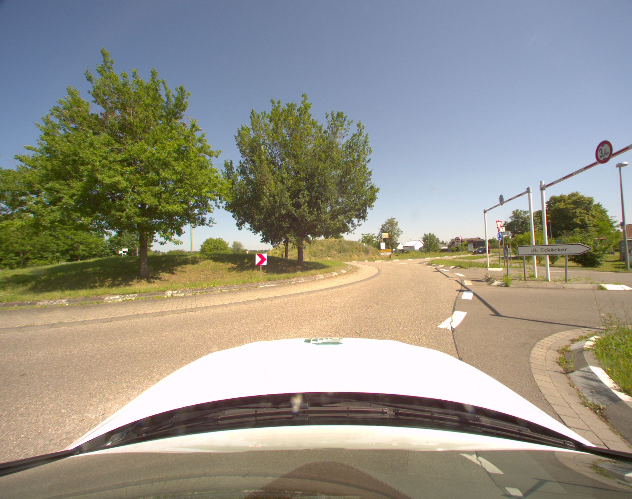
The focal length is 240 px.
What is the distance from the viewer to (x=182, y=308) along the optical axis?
20.7 ft

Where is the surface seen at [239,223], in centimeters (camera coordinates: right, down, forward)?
(-483, -146, 1406)

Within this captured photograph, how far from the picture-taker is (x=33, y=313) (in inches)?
233

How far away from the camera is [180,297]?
24.5 ft

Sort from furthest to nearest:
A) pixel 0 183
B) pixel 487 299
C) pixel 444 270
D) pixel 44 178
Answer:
pixel 444 270
pixel 0 183
pixel 44 178
pixel 487 299

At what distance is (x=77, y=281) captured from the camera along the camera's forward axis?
970cm

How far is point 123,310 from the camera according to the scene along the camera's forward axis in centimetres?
609

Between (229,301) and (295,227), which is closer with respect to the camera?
(229,301)

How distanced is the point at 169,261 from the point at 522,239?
3546 centimetres

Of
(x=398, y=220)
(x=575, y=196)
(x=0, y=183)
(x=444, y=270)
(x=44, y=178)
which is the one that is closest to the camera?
(x=44, y=178)

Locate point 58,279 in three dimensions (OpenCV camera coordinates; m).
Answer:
(-11.16, 1.33, 10.05)

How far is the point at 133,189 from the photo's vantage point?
8.80 meters

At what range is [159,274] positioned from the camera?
10713mm

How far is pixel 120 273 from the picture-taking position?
10753mm

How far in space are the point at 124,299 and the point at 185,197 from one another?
4306mm

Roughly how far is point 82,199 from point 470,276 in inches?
620

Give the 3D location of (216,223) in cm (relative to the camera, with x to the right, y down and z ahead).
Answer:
(-524, -121, 1194)

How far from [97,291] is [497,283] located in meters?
14.4

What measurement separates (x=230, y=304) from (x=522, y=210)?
59349mm

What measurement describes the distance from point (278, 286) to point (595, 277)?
1417 centimetres

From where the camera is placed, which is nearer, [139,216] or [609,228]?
[139,216]

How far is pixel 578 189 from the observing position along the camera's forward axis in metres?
46.4

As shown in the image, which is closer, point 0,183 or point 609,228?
point 0,183
